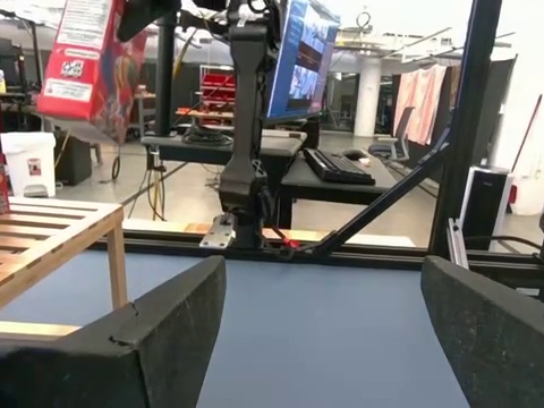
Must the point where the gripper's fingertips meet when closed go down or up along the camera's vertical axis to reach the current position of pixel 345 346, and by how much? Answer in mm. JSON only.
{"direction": "down", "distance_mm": 161}

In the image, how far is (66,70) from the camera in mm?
306

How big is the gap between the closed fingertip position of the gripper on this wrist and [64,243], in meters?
0.276

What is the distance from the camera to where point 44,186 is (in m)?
3.596

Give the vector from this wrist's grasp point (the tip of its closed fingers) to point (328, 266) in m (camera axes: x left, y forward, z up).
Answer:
(-0.089, 0.570, -0.097)

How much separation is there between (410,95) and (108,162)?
414.4 centimetres

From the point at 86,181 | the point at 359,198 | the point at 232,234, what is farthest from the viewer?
the point at 86,181

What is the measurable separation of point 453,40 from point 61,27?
529.2cm

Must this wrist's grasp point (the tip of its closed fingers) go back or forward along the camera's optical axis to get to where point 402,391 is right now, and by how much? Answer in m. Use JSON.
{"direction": "forward", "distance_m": 0.281}

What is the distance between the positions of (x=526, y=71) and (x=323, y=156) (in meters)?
3.590

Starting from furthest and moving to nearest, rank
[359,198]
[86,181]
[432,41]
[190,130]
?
1. [432,41]
2. [86,181]
3. [190,130]
4. [359,198]

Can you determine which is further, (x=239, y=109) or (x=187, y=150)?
(x=187, y=150)

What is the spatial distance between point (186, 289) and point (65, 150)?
4.542 meters

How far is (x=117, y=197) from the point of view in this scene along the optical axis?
145.29 inches

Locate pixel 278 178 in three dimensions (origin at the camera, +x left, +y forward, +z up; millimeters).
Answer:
(-20, 1090, 75)

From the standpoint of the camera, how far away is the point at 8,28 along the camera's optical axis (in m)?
4.588

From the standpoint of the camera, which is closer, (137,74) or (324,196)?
(137,74)

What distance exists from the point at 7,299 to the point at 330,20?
1.281 meters

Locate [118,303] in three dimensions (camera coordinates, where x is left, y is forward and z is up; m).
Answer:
(0.174, 0.426, -0.113)

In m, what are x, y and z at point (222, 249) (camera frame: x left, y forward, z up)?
(0.090, 0.686, -0.085)

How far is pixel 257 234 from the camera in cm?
68.5

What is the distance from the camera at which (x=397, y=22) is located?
4.651 metres

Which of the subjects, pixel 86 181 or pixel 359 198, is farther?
pixel 86 181

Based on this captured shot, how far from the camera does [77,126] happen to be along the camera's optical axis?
1.041 ft

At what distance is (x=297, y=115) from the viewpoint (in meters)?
1.163

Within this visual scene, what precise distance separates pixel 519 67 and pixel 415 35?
145.1cm

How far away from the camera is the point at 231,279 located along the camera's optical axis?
612mm
